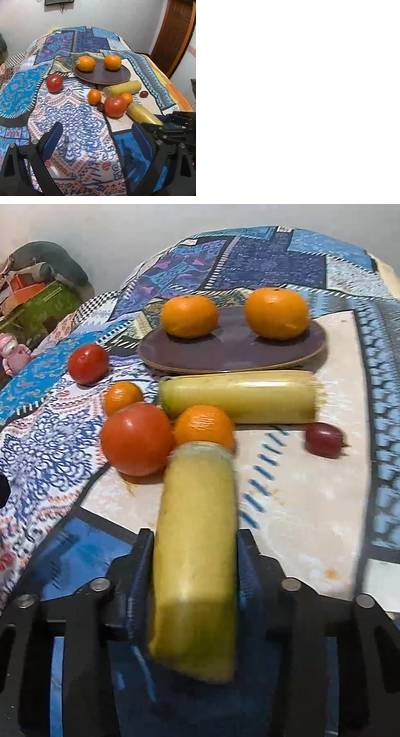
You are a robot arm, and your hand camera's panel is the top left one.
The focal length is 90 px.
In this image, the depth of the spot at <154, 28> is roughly 1358 millimeters.
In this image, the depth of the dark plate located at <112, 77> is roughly 299 millimeters.
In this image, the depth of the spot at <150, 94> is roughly 260 millimeters.
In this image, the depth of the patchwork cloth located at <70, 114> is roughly 185 millimeters.
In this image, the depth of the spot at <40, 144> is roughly 64 millimeters.
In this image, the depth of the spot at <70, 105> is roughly 206 millimeters.
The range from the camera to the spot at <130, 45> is 1655 millimeters.
